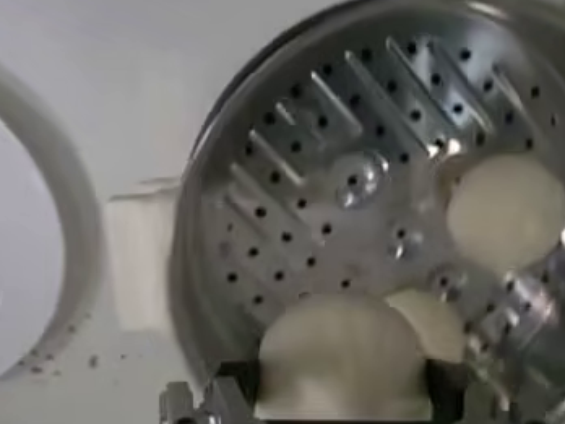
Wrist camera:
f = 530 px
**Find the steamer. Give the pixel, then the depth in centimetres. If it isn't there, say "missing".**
(328, 122), 34 centimeters

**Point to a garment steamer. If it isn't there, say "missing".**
missing

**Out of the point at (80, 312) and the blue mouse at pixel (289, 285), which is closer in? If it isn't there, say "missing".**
missing

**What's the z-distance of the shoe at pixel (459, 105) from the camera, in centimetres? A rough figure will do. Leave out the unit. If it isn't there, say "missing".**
missing

